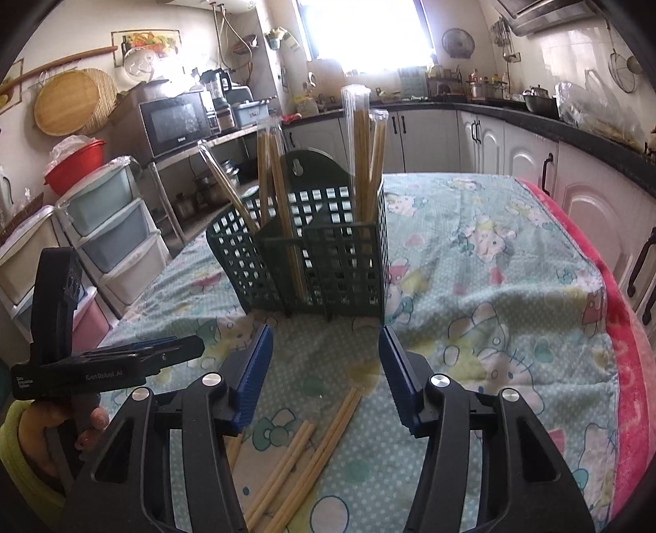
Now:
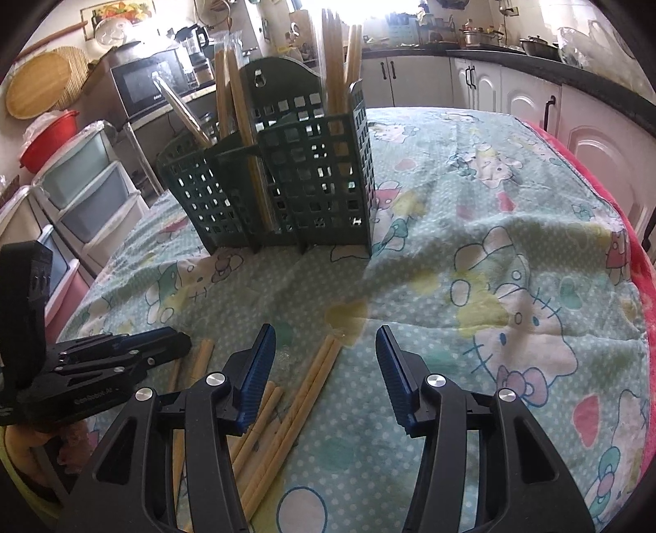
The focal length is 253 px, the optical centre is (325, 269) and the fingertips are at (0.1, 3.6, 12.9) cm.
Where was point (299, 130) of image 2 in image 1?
[335, 231]
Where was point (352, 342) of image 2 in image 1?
[369, 392]
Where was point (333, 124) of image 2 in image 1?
[363, 230]
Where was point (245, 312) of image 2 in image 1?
[283, 367]
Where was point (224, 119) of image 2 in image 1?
[264, 199]
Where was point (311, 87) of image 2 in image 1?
[341, 181]
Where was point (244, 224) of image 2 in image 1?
[280, 294]
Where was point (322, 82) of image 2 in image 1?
[351, 178]
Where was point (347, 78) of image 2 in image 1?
[372, 177]
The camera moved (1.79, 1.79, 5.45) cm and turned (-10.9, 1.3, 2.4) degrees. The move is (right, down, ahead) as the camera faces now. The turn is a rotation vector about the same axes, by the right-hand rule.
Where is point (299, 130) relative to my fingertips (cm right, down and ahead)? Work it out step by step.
Match in image 1: (335, 231)
Lens distortion: too large to triangulate
Depth by eye ~ 13.7 cm
Right of the camera ~ -1.6 cm
Down from the camera ~ -8.5 cm
Offset = (right, down, depth) - fingertips = (-1.6, -8.5, 13.7) - (0.1, 3.6, 12.9) = (-1.7, -12.1, 0.8) cm
Would closing now pinch that exact spot? no
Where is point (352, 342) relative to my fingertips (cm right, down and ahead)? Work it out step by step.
Match in image 1: (369, 392)
Lens distortion: too large to triangulate
Depth by eye ~ 14.8 cm
Right of the camera = (x - centre x) * depth / focal length = (352 - 325) * 14.8 / 253 = 1.6 cm
Down from the camera = (y - centre y) * depth / focal length = (342 - 269) * 14.8 / 253 = 4.3 cm
Offset = (right, down, depth) - fingertips = (1.6, 4.3, 14.8) - (0.1, 3.6, 12.9) = (1.5, 0.7, 1.9) cm
Would closing now pinch that exact spot? no
